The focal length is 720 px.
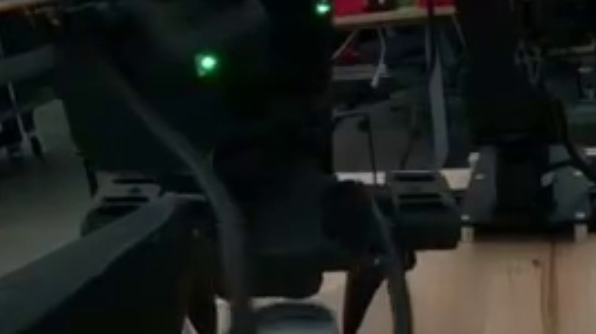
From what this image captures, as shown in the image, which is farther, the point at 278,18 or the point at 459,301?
the point at 459,301

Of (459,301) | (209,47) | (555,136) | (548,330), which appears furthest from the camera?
(555,136)

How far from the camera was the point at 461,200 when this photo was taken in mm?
752

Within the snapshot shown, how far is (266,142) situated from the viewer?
1.006 feet

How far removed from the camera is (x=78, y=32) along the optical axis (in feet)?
0.84

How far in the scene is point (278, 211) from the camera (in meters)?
0.30

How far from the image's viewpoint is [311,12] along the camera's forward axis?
0.30 metres

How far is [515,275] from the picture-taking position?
0.61m

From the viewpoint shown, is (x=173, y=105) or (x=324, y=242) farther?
(x=324, y=242)

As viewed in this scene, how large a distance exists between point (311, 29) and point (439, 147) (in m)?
2.79

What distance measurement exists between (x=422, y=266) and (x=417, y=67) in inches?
111.48

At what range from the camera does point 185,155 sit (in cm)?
27.3

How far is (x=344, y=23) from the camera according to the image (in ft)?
9.54

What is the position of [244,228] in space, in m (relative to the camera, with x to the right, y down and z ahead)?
(-0.020, 0.025, 0.300)

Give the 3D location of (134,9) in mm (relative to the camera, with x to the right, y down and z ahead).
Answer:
(-56, -55, 254)

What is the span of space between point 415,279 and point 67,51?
1.444ft

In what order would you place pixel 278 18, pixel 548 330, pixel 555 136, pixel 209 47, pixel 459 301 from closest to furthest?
pixel 209 47 < pixel 278 18 < pixel 548 330 < pixel 459 301 < pixel 555 136

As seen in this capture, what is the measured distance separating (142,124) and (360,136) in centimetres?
321.4

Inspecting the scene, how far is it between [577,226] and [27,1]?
3495 millimetres

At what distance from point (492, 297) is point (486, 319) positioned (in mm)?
31

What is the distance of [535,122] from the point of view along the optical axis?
63.3 cm

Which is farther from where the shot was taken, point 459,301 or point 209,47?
point 459,301

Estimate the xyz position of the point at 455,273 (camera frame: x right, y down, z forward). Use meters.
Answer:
(0.141, 0.095, 0.636)
